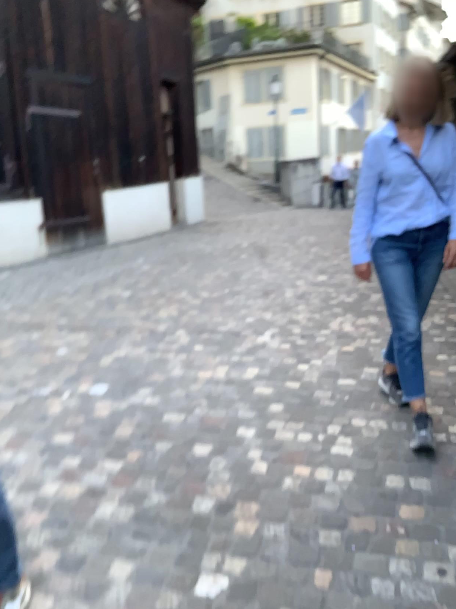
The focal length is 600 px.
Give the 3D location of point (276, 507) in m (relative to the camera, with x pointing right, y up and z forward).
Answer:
(0.18, -0.76, 2.26)

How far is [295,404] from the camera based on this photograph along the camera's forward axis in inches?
124

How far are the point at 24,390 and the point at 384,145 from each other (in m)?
2.42

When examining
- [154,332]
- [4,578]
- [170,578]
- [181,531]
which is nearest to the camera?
[4,578]

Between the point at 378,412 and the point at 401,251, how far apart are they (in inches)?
32.1

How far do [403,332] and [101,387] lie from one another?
1777mm

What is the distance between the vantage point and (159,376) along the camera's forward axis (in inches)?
144

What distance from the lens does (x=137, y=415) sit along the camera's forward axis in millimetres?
3133

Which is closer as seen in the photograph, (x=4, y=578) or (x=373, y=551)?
(x=4, y=578)

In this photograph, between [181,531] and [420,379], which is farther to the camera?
[420,379]

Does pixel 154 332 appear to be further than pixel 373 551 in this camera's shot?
Yes

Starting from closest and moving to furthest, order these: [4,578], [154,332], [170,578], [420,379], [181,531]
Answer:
[4,578] → [170,578] → [181,531] → [420,379] → [154,332]

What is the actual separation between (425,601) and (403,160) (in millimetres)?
1768

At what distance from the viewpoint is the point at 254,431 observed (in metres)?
2.87

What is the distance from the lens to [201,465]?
2.60m

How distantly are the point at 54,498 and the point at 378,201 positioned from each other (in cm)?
188

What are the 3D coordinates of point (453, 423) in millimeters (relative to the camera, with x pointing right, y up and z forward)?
(1056, -556, 2801)

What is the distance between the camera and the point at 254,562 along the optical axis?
1.97 meters

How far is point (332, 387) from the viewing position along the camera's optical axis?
3334 mm

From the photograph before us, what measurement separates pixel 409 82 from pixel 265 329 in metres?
2.31

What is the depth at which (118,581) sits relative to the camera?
1.92 m

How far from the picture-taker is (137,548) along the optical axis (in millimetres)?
2073

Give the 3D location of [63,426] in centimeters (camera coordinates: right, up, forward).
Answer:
(-84, -62, 304)
